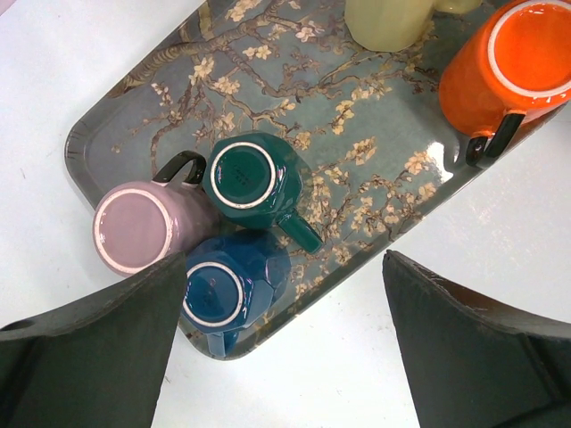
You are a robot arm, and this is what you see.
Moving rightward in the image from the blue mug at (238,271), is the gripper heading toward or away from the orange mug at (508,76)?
Toward
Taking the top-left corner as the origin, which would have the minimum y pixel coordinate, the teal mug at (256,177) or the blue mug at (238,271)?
The teal mug
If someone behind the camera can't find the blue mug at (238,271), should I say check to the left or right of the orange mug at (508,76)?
Left
